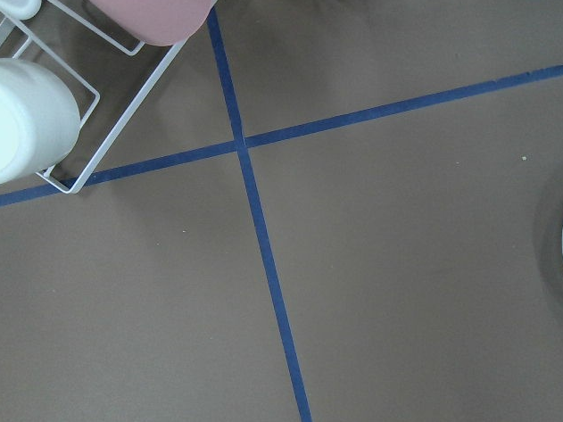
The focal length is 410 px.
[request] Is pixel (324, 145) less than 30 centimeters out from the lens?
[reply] nope
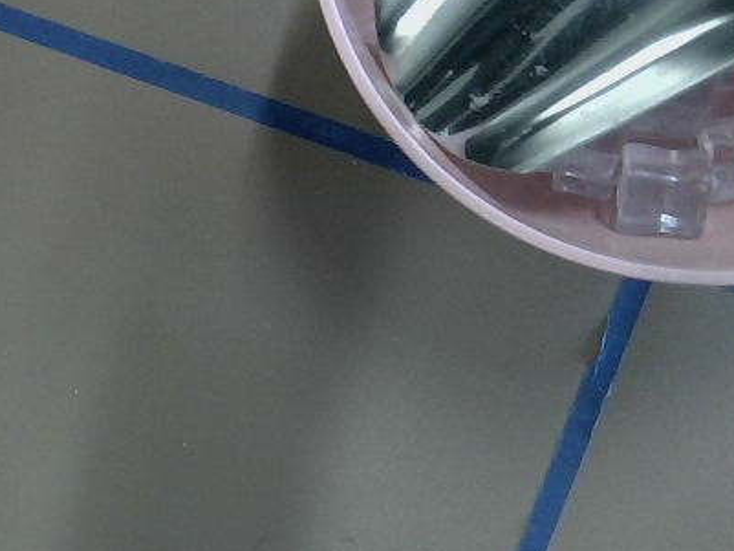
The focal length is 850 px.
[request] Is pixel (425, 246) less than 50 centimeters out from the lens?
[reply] yep
